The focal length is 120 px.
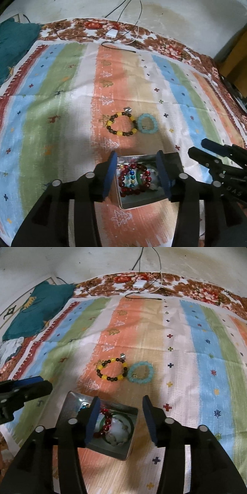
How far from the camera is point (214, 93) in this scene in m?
0.66

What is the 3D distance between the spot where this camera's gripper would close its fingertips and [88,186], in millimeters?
74

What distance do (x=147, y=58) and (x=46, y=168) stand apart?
0.64 meters

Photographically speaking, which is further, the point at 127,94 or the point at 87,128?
the point at 127,94

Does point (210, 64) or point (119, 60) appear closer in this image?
point (119, 60)

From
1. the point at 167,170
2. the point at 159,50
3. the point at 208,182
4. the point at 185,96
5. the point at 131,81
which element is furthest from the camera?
the point at 159,50

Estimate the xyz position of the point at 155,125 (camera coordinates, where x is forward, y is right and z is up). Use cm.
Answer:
(33.5, 9.5, -0.4)

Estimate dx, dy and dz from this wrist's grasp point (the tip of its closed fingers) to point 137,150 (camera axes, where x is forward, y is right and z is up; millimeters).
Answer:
(148, 20, -28)

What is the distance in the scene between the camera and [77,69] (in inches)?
14.73

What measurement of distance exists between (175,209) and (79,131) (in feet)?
0.97

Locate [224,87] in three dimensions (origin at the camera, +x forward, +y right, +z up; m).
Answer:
(0.792, 0.989, 0.378)

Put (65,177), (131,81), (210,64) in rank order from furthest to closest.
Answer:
(210,64) → (131,81) → (65,177)

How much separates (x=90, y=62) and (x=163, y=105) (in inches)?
13.14

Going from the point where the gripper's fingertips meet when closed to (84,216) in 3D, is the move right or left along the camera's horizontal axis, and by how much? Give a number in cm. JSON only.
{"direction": "left", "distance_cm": 3.5}

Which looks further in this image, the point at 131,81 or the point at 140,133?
the point at 131,81

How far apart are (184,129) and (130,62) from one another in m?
0.38

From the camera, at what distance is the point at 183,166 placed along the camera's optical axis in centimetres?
27.7

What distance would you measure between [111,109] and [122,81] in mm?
135

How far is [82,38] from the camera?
20.59 inches

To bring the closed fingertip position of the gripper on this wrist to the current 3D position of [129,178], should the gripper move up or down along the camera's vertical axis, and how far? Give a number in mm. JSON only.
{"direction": "down", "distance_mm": 81}

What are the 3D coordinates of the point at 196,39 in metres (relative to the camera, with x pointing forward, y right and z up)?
(0.763, 0.688, 0.848)

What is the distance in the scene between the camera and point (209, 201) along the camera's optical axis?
0.139 ft

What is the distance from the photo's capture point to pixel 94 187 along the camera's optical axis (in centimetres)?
6.7

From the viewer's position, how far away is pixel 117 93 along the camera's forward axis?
0.36m

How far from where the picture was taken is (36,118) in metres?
0.24

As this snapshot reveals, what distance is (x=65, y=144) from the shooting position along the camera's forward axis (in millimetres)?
236

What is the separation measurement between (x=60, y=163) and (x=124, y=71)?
1.309 ft
